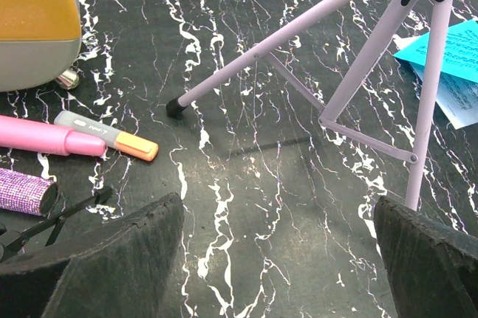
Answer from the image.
[request] Turn the image a quarter turn anticlockwise: which of the glittery purple mic or the pink handheld microphone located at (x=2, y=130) is then nearer the left-hand edge?
[reply] The pink handheld microphone
[request] Suppose the robot wants the glittery purple mic dead centre in its view. Should it rotate the camera left or right?
[reply] Left
[request] If your eyes travel down the frame, which of the pink handheld microphone or the glittery purple mic is the final one they meet?
[reply] The glittery purple mic
[request] Which way should the glittery purple mic slide to reach the nearer side edge of the photo, left or right?
[reply] Left
